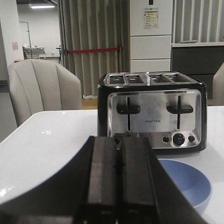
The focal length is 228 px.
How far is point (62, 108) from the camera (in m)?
1.662
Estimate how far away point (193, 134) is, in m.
0.535
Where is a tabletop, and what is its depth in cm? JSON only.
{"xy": [39, 154], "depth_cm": 57.9}
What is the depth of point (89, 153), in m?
0.098
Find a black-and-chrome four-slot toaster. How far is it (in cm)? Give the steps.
Location: (152, 112)
Endpoints: (97, 112), (206, 112)
Size in the image = 206 - 97 = 109 px
Real size ~ 25.0 cm
Depth = focal length * real size / size in the image = 228 * 25.0 / 109 = 52.3 cm
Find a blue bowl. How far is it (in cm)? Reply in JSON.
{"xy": [188, 184], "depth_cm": 40.1}
